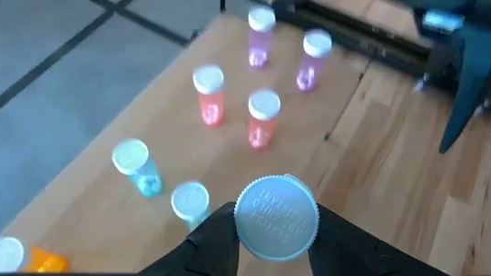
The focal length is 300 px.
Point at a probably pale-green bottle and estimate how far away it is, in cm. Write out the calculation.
Position in the image: (275, 218)
Edge pixels: (276, 175), (276, 261)
Apparent size = 261 - 175 = 86 px
Real size: about 2.6 cm
Depth = focal length * real size / apparent size = 300 * 2.6 / 86 = 9.1 cm
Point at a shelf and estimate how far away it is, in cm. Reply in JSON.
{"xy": [394, 172], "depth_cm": 45.9}
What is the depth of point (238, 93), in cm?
32.3
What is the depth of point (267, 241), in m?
0.090
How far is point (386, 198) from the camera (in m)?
0.439
